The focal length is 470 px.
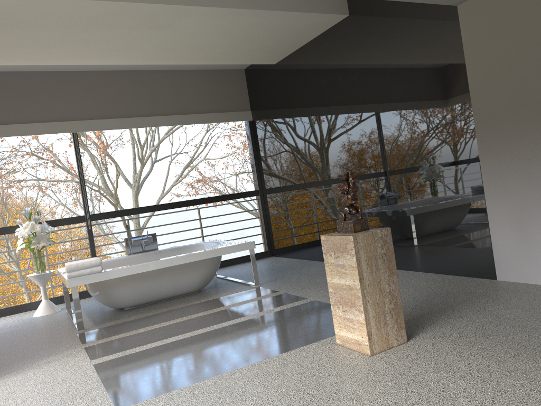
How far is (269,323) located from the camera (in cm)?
367

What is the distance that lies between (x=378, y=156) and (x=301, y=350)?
2651 millimetres

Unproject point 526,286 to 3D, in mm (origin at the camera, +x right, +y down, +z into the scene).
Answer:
(1976, 678, 3616)

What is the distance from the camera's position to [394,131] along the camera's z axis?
4.72 metres

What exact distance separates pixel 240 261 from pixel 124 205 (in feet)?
7.68

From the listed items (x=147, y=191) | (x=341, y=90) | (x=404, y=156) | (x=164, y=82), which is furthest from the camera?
(x=147, y=191)

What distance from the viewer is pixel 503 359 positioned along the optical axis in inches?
93.2

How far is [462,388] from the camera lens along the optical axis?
213 centimetres

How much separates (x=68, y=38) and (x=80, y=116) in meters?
1.82

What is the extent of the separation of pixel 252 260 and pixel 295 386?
2810 millimetres

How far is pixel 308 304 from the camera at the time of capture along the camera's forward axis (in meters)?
4.06

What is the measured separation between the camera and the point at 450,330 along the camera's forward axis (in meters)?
2.91

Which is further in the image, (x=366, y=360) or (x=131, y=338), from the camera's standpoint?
(x=131, y=338)

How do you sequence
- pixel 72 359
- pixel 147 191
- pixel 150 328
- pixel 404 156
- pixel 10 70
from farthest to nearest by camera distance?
pixel 147 191, pixel 10 70, pixel 404 156, pixel 150 328, pixel 72 359

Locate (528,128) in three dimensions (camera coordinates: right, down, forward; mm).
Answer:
(1931, -522, 3513)

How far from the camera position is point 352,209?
2.86 meters

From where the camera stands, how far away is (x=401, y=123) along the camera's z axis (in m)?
4.63

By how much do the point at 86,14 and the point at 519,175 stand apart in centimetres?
383

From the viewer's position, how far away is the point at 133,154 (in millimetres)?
19432

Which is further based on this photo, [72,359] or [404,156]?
[404,156]

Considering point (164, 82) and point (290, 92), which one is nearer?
point (290, 92)

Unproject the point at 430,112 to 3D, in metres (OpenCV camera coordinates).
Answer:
(1.47, -0.79, 4.29)

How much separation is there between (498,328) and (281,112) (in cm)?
446
